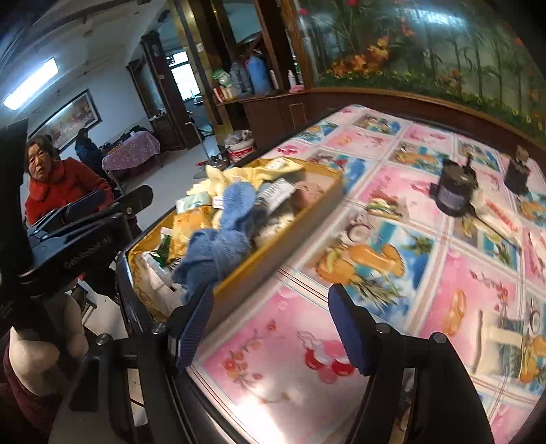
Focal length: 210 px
Please compare the spot at (271, 305) and the pale yellow cloth at pixel (232, 176) and say which is nearer to the camera.

The spot at (271, 305) is nearer the lens.

Please compare the spot at (296, 212) and the blue towel at pixel (228, 232) and say which is nearer to the camera.

The blue towel at pixel (228, 232) is nearer the lens.

Please compare the spot at (196, 330) and the spot at (383, 267) and say which is nearer to the camera.

The spot at (196, 330) is nearer the lens.

Please compare the spot at (284, 398) and the orange packet at pixel (191, 220) and say which is nearer to the camera.

The spot at (284, 398) is nearer the lens.

At what distance from the camera does the spot at (407, 281) appear, in centimeters?

Estimated at 18.2 cm.

What distance separates the shallow yellow tray at pixel (308, 211) from the camera, in centimeters?

It's roughly 23.3 cm from the lens.

Estimate, in the real 3D scene, the distance from the pale yellow cloth at pixel (232, 176) to the shallow yellow tray at pixel (308, 211). Answer in centimeters.

Estimated: 13.9 cm.

the camera and the spot at (324, 266) more than 43 cm apart? (yes/no)

No.

